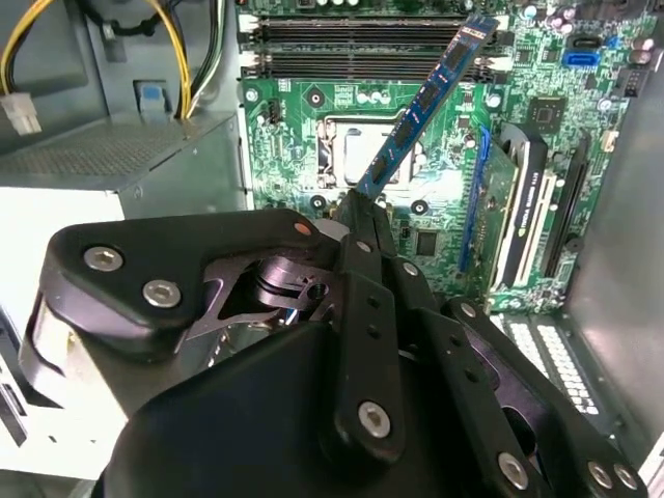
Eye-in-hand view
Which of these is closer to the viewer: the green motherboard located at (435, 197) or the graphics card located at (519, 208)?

the graphics card

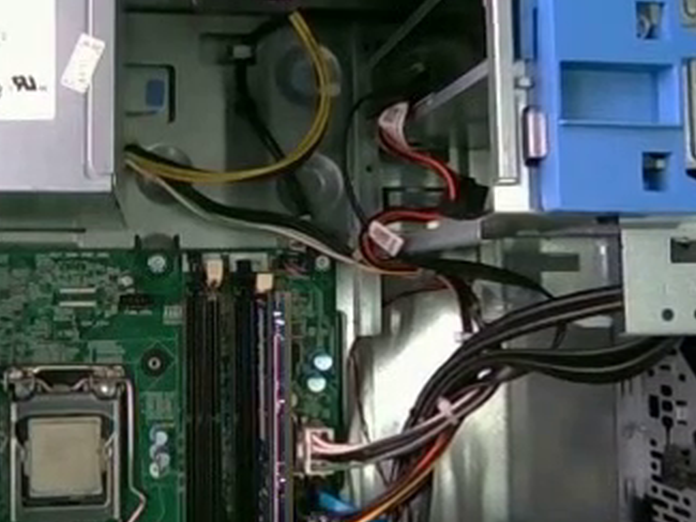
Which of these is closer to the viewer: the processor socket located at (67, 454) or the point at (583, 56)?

the point at (583, 56)

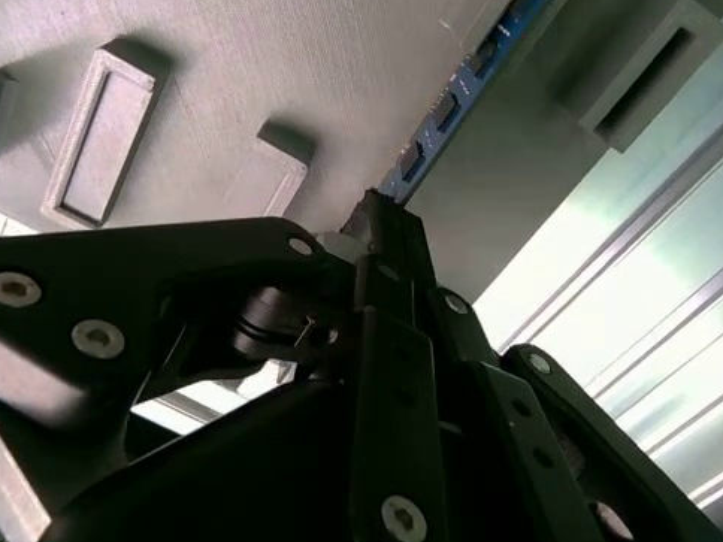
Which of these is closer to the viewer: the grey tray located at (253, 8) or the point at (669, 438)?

the grey tray located at (253, 8)

